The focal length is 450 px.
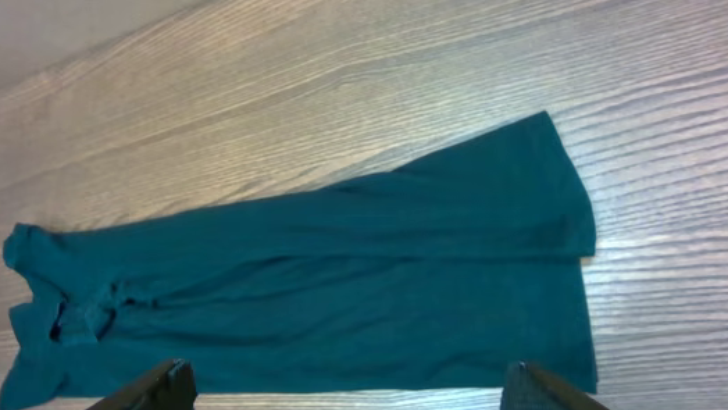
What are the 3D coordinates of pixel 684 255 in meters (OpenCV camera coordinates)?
(0.238, 0.037, 0.341)

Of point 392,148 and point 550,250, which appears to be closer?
point 550,250

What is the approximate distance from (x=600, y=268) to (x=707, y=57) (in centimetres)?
18.6

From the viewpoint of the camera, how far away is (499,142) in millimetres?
400

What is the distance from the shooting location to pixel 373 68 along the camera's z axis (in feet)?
1.530

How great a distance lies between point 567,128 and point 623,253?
11.2cm

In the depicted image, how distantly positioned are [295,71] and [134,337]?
0.344m

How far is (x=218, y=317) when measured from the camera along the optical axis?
0.455 metres

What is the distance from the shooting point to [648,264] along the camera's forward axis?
348mm

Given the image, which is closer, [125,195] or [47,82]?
[125,195]

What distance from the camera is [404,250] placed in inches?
15.83

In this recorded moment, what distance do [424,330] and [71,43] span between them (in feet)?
2.021

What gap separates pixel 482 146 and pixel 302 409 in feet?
0.960

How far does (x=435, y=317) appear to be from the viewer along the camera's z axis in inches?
15.19

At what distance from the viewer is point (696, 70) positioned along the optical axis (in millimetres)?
365

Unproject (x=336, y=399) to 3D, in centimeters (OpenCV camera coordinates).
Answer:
(-2.5, 17.8, 40.5)

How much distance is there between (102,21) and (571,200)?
607 mm

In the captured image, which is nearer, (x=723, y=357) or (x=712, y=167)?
(x=723, y=357)

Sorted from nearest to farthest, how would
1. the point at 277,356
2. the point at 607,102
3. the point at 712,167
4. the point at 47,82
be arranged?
the point at 712,167 < the point at 607,102 < the point at 277,356 < the point at 47,82

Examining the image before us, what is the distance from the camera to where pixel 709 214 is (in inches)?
13.43

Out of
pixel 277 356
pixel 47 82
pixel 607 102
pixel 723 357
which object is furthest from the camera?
pixel 47 82

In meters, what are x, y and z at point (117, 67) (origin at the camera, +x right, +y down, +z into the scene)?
(-0.336, -0.187, 0.603)

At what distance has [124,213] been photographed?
54.4cm
